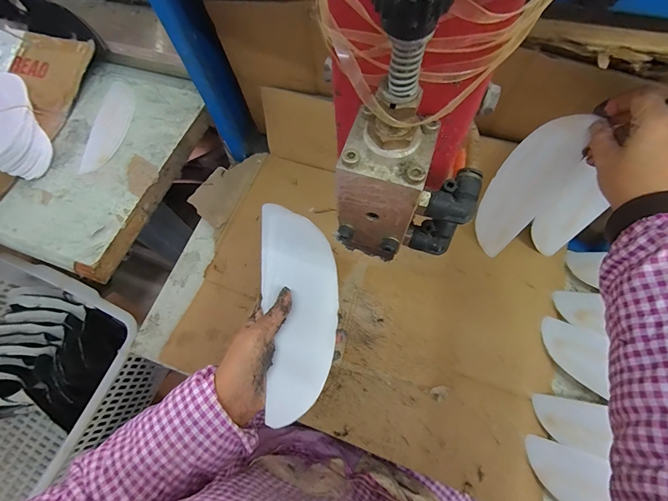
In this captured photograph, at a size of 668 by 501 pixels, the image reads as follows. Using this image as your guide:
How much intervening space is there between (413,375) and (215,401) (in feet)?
0.851

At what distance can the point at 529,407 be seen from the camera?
0.418m

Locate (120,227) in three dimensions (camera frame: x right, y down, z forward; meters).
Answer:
(-0.336, -0.037, 0.504)

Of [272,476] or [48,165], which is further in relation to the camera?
[48,165]

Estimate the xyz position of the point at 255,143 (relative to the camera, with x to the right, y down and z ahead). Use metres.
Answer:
(-0.144, -0.198, 0.591)

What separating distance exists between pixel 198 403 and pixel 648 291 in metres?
0.379

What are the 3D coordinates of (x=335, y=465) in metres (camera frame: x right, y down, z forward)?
(0.003, 0.284, 0.423)

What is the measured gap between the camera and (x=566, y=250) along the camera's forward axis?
0.500 meters

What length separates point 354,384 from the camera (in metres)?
0.435

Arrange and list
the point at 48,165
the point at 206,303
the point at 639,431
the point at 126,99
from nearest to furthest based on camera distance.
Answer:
the point at 639,431
the point at 206,303
the point at 48,165
the point at 126,99

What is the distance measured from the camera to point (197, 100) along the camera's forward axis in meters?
0.609

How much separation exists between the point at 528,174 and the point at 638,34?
0.177 m

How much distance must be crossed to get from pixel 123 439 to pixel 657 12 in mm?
561

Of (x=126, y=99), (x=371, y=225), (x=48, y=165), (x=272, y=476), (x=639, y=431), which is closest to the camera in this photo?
(x=371, y=225)

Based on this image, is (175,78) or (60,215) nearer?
(60,215)

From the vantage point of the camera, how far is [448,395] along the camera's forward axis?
1.396ft

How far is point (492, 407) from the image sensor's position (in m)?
0.424

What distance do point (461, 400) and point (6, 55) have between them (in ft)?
3.495

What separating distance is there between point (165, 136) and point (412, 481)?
68.4 cm

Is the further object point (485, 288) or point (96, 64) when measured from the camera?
point (96, 64)

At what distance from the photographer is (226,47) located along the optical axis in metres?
0.448

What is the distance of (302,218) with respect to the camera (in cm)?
37.6

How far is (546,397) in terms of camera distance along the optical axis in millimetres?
415
